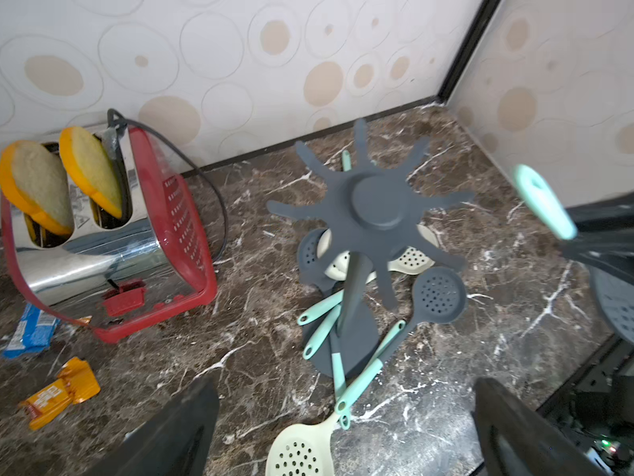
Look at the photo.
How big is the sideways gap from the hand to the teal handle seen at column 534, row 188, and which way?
The arm's lateral step to align the jaws with the teal handle seen at column 534, row 188 is 10.7 centimetres right.
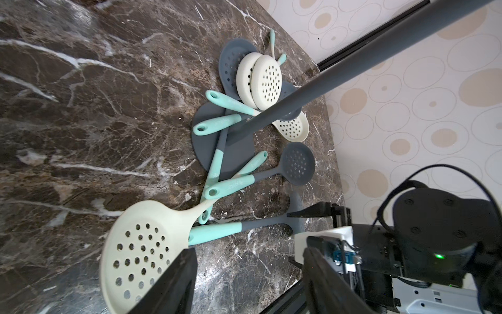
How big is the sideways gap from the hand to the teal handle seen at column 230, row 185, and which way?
The arm's lateral step to align the jaws with the teal handle seen at column 230, row 185 is 2.7 centimetres left.
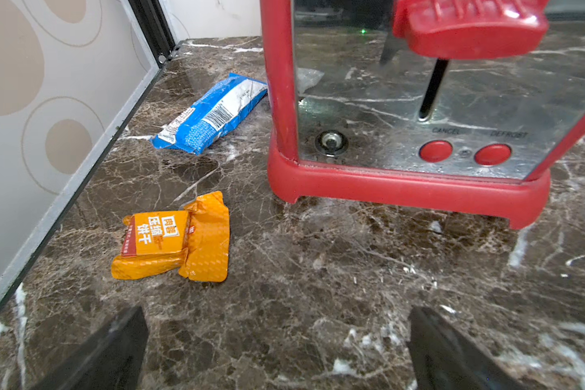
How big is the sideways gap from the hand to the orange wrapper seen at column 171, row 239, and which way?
The arm's lateral step to align the jaws with the orange wrapper seen at column 171, row 239 is 7.1 centimetres left.
